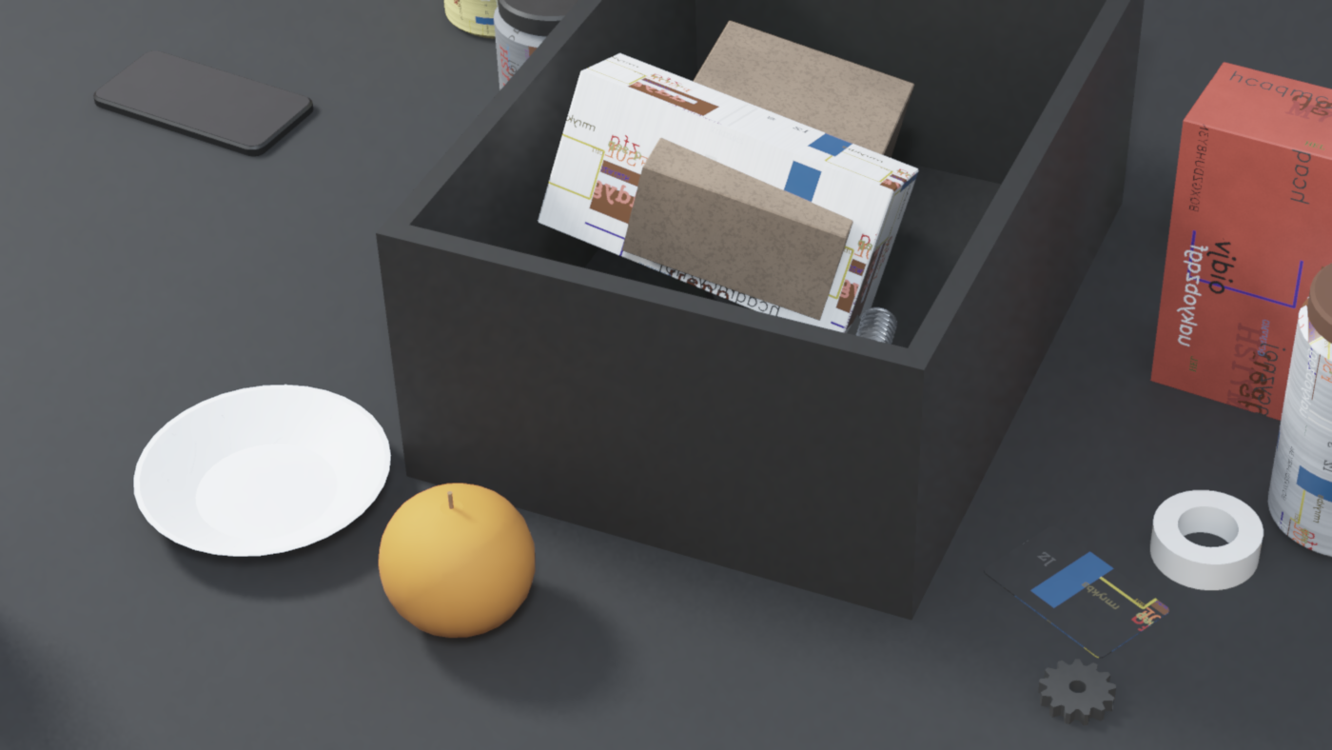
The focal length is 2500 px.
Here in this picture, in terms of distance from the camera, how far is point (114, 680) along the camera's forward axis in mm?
1292

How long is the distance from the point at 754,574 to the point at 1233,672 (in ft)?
0.83

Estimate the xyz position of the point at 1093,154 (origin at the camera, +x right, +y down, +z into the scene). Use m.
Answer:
(0.250, -0.129, 1.463)

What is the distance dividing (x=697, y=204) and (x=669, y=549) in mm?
187

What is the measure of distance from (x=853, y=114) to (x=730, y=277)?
132 mm

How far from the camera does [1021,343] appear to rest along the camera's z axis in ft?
4.59

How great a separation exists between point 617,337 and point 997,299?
204 mm

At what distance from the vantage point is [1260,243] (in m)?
1.36

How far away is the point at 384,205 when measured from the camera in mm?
1609

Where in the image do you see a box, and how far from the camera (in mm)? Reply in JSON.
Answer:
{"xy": [746, 211], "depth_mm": 1324}

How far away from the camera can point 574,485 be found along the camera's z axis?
1354 mm

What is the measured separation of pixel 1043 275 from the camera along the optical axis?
1411mm

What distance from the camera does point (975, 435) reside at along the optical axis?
1346mm

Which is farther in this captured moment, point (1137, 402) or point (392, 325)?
point (1137, 402)

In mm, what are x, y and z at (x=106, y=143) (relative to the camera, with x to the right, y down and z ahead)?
(-374, -155, 1672)

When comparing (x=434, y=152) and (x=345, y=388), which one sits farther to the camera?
(x=434, y=152)

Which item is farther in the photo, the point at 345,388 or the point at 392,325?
the point at 345,388

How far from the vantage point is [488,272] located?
4.206 ft

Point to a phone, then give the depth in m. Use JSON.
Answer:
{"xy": [204, 103], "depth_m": 1.691}
